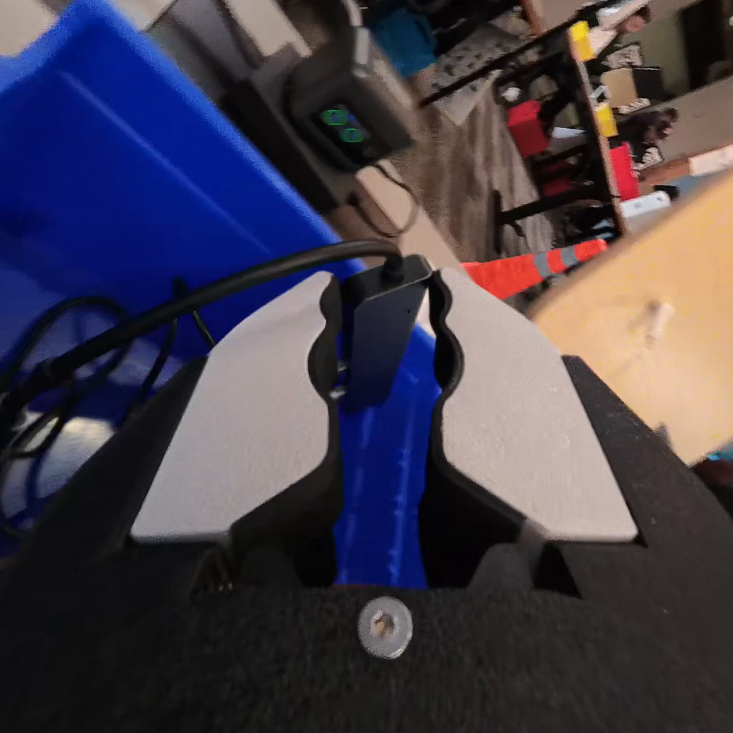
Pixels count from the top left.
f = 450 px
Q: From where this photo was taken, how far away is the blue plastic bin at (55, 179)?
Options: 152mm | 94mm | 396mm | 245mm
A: 152mm
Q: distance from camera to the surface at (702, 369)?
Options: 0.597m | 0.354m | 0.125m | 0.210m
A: 0.354m
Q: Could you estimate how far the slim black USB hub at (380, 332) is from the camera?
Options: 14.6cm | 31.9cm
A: 14.6cm
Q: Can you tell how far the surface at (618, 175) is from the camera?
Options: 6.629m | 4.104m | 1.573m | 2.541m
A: 2.541m
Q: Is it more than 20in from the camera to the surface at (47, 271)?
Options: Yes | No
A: No
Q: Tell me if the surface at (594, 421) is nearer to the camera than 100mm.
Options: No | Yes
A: Yes
